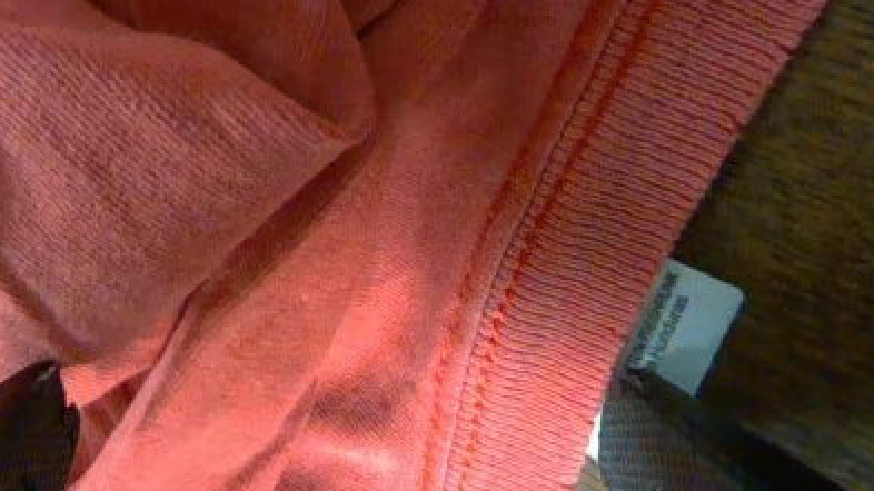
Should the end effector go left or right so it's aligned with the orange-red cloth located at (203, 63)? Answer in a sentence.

To center on the orange-red cloth located at (203, 63), the arm must translate left.

